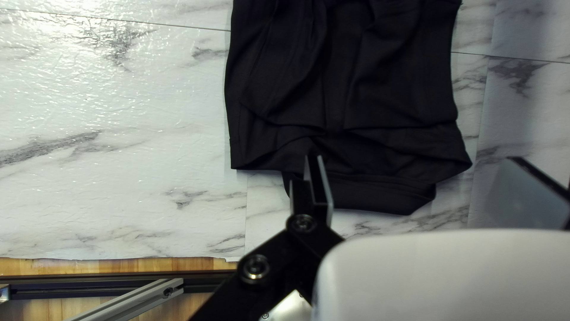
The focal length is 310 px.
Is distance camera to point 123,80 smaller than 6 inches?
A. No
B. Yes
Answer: A
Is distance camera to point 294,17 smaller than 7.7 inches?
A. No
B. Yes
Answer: A
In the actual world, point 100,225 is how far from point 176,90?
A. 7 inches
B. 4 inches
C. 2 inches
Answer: A
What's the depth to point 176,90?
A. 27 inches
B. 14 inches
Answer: B
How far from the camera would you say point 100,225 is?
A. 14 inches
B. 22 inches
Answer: A
